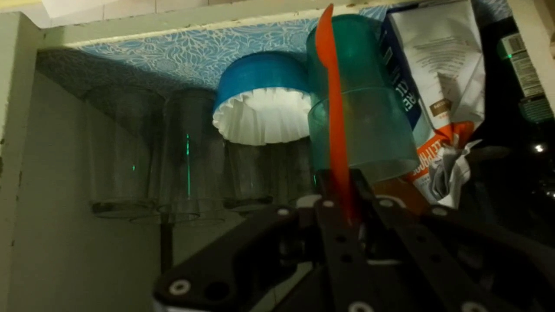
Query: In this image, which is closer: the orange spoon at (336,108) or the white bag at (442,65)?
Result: The orange spoon is nearer the lens.
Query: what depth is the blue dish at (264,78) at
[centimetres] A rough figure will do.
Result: The camera is 30 cm from the blue dish at (264,78).
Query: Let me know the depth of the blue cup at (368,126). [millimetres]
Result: 239 mm, roughly.
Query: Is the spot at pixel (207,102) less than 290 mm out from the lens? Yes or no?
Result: No
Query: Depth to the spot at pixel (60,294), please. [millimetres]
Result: 283 mm from the camera.
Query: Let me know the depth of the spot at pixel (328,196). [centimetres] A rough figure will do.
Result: Roughly 13 cm.
